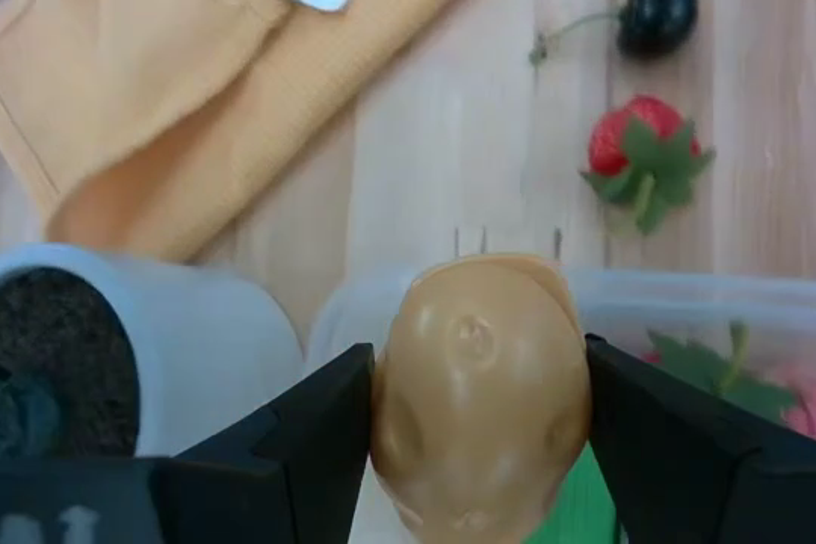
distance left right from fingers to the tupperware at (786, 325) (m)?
It's 0.101 m to the right.
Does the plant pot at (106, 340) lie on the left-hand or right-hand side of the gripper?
Pretty sure it's left.
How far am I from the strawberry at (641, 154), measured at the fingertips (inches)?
3.2 in.
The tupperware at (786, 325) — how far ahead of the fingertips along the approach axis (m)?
The tupperware at (786, 325): 0.040 m.
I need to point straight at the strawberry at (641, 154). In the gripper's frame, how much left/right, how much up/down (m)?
Move 0.051 m to the right and 0.041 m up.
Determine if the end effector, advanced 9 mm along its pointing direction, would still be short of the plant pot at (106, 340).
Yes
